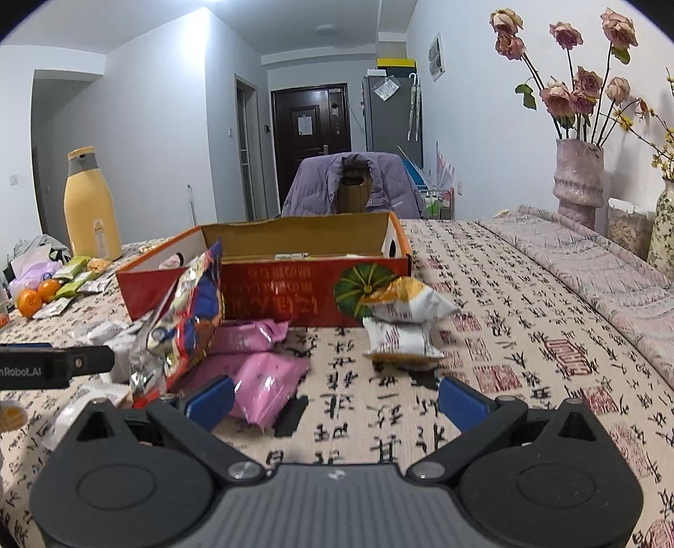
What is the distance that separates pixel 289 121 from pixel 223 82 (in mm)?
1815

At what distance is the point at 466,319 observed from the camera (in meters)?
0.299

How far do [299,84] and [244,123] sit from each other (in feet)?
4.229

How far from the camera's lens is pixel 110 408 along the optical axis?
6.9 cm

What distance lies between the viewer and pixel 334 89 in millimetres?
3928

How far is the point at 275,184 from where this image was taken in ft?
14.936

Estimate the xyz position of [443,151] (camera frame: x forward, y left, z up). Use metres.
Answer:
(2.055, -0.792, 1.142)

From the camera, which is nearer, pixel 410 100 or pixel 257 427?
pixel 257 427

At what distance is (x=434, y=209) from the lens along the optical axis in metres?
1.878

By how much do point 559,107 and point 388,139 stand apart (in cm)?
270.7

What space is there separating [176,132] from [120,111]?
84.4 centimetres

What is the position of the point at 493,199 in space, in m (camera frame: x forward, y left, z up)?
(1.308, -0.746, 0.504)

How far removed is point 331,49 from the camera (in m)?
3.399

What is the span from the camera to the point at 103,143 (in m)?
2.318

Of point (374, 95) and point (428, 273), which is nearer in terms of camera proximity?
point (428, 273)

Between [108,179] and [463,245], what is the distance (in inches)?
139.73

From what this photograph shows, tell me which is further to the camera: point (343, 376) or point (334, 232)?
point (334, 232)

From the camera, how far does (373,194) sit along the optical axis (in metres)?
1.214

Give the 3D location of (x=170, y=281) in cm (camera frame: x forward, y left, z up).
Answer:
(29.2, 17.3, 2.4)

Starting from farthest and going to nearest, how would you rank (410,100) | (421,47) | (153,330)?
(410,100), (421,47), (153,330)

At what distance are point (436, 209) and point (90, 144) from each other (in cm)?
359.5

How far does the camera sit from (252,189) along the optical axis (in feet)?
12.111

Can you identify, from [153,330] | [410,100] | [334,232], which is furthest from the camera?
[410,100]
